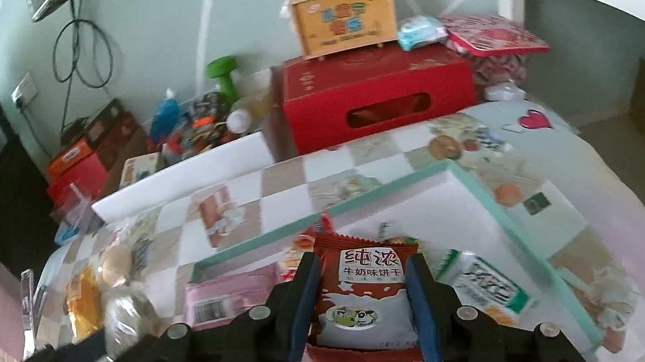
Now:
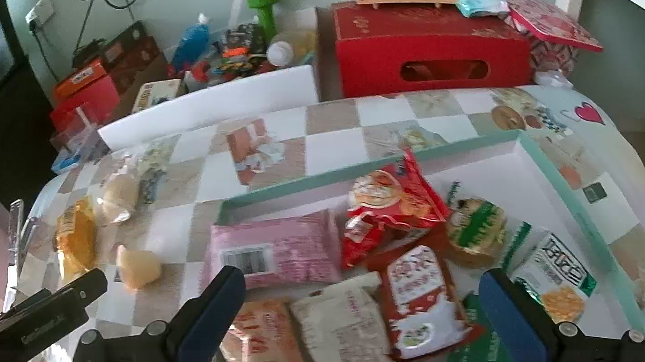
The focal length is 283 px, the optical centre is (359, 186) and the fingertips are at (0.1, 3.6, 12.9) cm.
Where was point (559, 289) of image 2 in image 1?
[485, 310]
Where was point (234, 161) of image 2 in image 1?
[205, 227]
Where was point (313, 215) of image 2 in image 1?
[262, 269]
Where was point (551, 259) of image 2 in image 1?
[475, 282]
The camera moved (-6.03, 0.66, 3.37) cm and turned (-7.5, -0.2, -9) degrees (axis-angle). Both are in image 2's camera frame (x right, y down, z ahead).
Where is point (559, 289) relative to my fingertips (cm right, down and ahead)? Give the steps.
Match in image 1: (485, 310)
Lens distortion: too large to triangulate
Estimated depth ≈ 14.5 cm
Right of the camera ≈ 13.5 cm
Down from the camera ≈ 6.9 cm
Offset = (right, down, depth) − fingertips = (13.5, 6.9, 14.5) − (0.1, 3.6, 12.9) = (13.4, 3.3, 1.6) cm
Between the fingers? no
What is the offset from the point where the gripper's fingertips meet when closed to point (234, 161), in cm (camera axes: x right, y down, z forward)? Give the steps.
Match in image 1: (205, 227)
Lens distortion: too large to triangulate
Estimated depth ≈ 29.0 cm
Right of the camera ≈ -13.9 cm
Down from the camera ≈ -2.8 cm
Offset = (right, down, depth) − fingertips = (-13.9, -2.8, 29.0) − (0.1, 3.6, 12.9) = (-14.0, -6.4, 16.1) cm
Between the fingers? no
